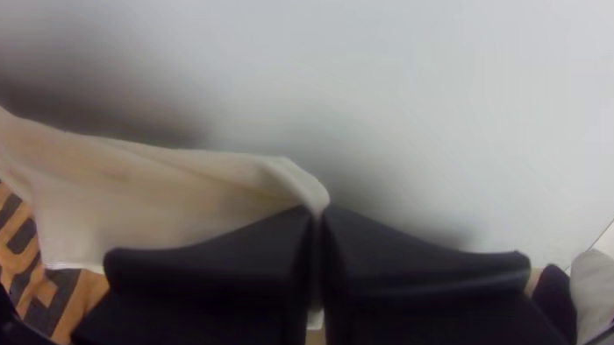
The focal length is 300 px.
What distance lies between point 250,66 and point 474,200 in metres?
0.34

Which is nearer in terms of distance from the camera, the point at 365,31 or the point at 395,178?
the point at 365,31

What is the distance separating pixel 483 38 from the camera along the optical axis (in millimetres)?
241

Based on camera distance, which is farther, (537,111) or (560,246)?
(560,246)

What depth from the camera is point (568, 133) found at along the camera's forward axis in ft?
0.95

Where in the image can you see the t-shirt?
(135, 193)

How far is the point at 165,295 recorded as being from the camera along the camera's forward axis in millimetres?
42

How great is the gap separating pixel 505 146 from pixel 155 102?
1.406 ft

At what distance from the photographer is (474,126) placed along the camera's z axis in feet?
0.99

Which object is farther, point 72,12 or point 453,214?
point 453,214

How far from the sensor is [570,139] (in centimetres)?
29.5

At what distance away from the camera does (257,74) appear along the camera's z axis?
11.55 inches

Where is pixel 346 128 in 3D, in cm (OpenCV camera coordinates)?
(4.2, -4.7, 32.1)

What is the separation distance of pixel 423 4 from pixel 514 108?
0.539 ft

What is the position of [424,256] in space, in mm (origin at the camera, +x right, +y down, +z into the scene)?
(21, 15, 50)

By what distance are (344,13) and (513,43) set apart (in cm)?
18.3

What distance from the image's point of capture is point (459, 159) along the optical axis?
1.088ft

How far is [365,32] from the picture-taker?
0.839 feet
